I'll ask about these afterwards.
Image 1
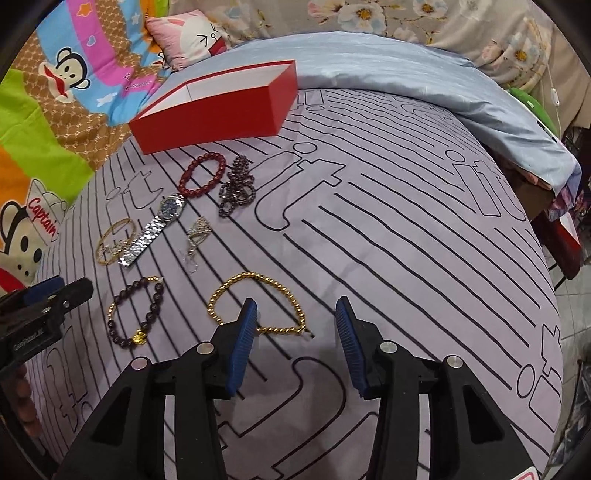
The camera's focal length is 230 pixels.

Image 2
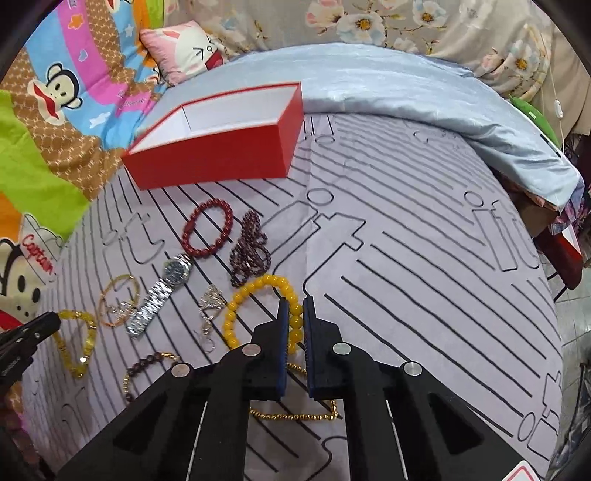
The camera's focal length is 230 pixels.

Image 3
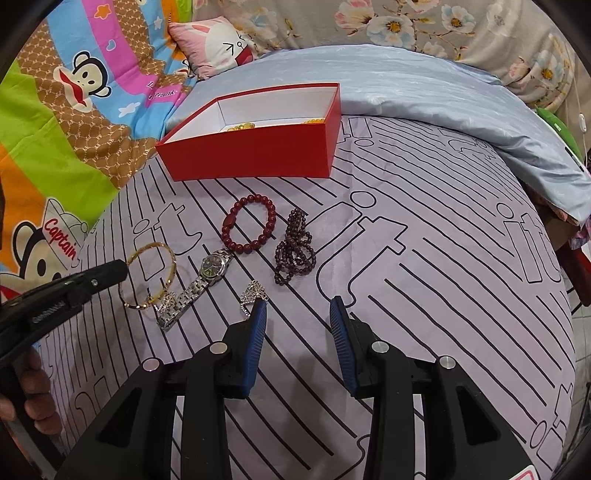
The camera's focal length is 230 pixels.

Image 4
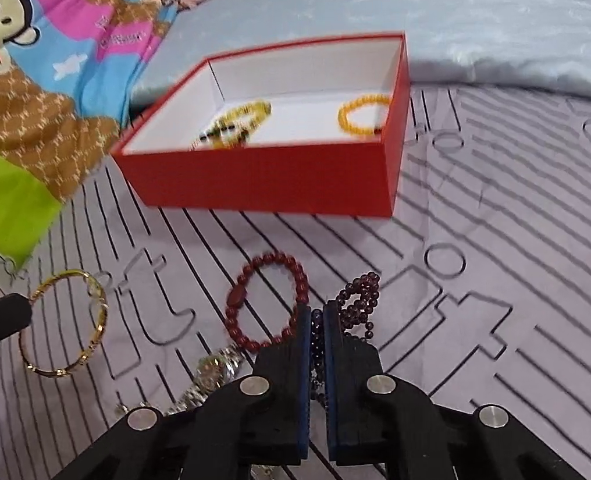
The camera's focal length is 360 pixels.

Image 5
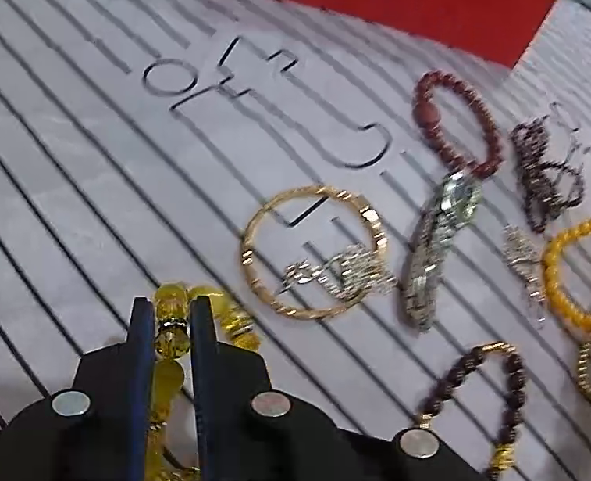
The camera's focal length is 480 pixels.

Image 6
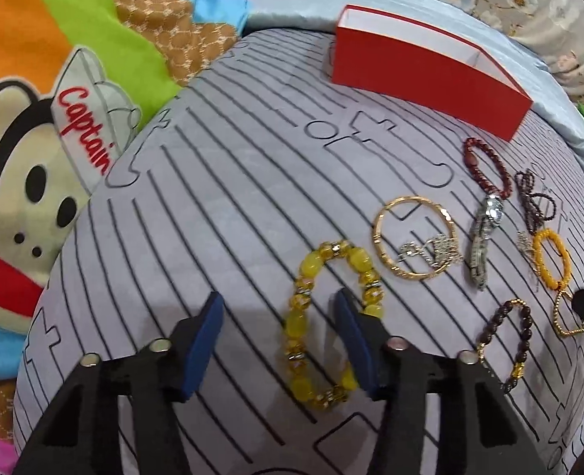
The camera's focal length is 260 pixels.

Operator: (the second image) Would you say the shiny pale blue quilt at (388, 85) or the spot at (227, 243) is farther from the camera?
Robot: the shiny pale blue quilt at (388, 85)
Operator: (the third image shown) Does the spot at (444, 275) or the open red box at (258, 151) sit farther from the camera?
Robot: the open red box at (258, 151)
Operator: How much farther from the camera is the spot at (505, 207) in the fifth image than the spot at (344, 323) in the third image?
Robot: 14 centimeters
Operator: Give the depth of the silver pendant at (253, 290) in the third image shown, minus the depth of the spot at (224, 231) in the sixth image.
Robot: 3 centimeters
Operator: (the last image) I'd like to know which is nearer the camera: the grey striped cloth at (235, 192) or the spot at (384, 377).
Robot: the spot at (384, 377)
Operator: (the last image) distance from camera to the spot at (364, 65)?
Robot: about 20 centimeters
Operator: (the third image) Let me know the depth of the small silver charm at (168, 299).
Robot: about 18 centimeters
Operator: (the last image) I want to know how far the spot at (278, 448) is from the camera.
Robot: about 9 centimeters
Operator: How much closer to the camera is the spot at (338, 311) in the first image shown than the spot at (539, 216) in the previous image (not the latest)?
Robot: 13 centimeters
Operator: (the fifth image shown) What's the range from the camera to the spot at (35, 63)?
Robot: about 20 centimeters
